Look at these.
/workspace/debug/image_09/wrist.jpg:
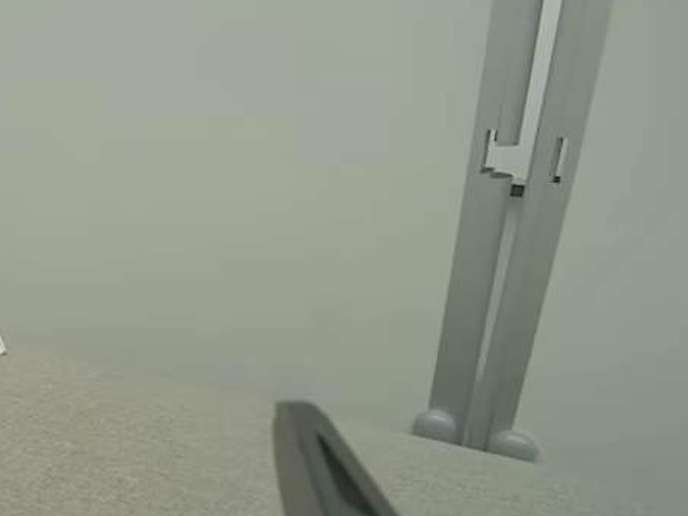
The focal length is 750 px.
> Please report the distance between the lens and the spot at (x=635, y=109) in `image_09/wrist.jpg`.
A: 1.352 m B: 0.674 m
B: 0.674 m
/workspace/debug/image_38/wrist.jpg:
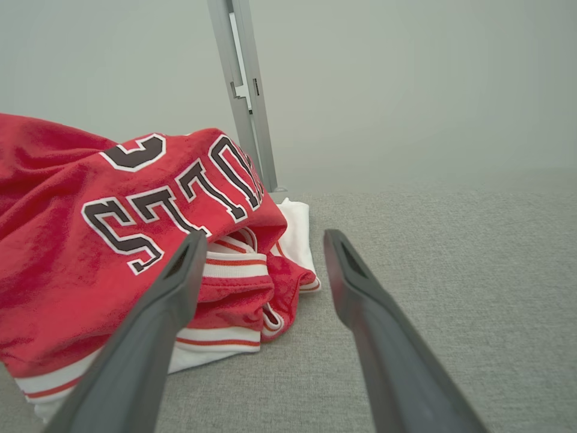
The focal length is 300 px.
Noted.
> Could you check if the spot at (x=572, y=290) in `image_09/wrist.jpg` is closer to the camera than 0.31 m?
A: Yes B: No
B: No
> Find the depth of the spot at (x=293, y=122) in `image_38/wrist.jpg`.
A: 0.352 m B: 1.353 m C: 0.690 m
C: 0.690 m
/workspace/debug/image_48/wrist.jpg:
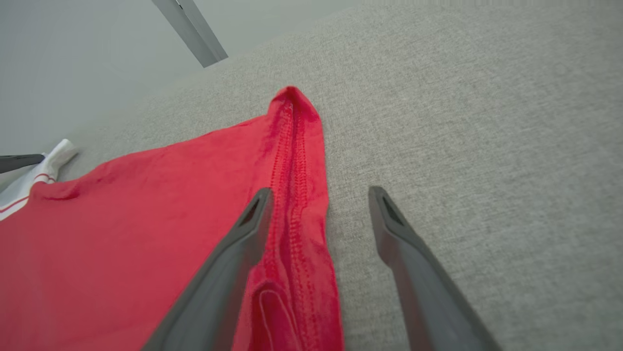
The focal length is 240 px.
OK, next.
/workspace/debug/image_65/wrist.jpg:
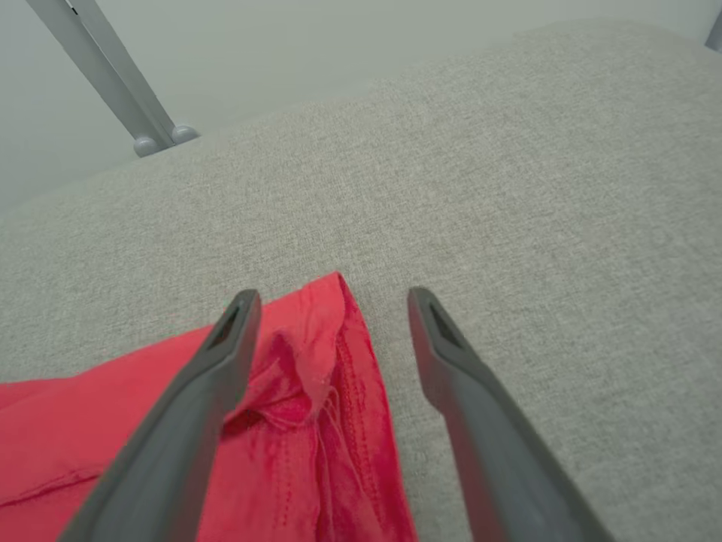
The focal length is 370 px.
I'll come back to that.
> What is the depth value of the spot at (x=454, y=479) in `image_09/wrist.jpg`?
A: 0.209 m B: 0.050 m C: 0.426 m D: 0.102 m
C: 0.426 m
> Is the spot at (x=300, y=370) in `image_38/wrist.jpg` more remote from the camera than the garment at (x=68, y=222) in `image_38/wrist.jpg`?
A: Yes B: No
A: Yes
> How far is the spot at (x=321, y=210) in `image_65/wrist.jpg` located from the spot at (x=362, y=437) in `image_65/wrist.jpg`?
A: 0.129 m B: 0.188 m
A: 0.129 m
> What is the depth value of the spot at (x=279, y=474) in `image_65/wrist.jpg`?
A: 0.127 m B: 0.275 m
A: 0.127 m
